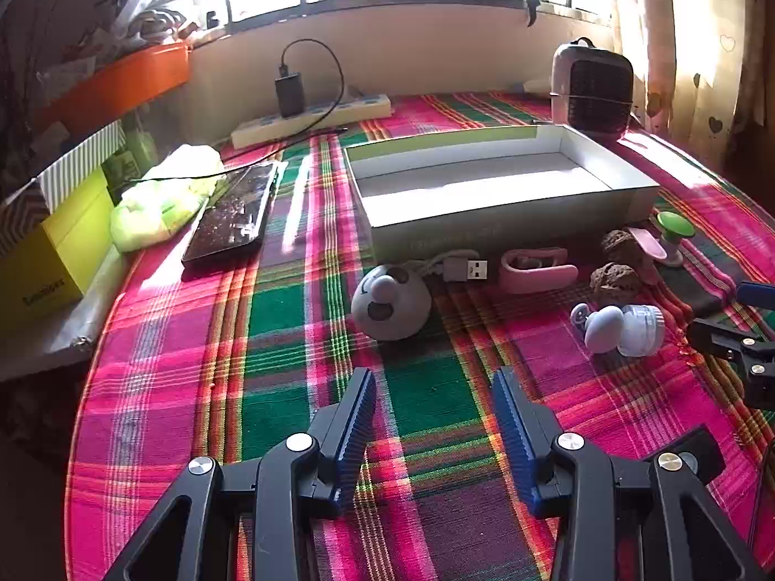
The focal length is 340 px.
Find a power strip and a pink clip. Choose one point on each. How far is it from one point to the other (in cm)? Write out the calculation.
Power strip: at (267, 128), depth ≈ 43.5 cm
Pink clip: at (536, 269), depth ≈ 18.8 cm
Gap across the image ≈ 38.9 cm
Depth gap = 43.5 - 18.8 = 24.7 cm
Distance = √(gap across the image² + depth gap²) = √(38.9² + 24.7²) = 46.1 cm
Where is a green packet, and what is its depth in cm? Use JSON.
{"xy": [161, 201], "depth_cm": 24.1}
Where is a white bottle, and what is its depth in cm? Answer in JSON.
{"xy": [629, 327], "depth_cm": 15.2}
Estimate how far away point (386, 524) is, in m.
0.11
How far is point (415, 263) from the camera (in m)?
0.20
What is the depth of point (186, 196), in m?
0.27
